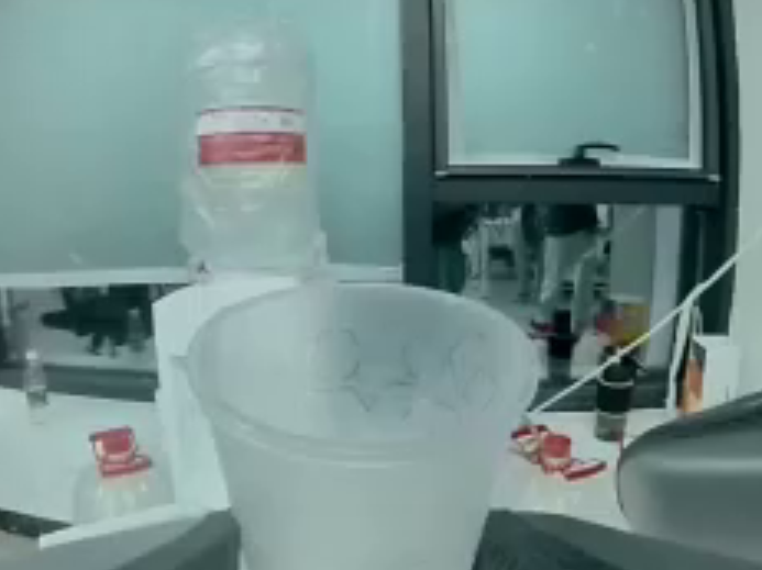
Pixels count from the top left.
the plastic-wrapped bottle seen at (252, 219)_width: 20 cm
the plastic-wrapped bottle seen at (252, 219) major axis length: 43 cm
the plastic-wrapped bottle seen at (252, 219) distance from viewpoint: 86 cm
viewer distance to the translucent plastic cup: 12 cm
